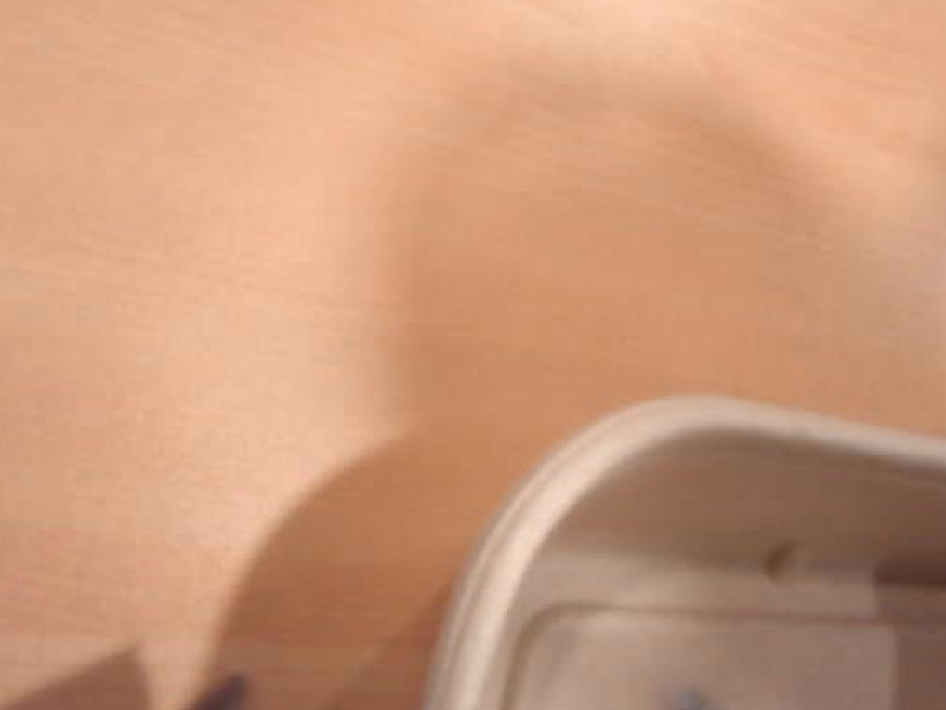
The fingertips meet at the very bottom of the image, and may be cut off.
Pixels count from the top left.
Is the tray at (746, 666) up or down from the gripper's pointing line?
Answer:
down
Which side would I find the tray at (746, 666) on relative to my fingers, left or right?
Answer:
right
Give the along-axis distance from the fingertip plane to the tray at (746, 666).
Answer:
about 5.3 cm
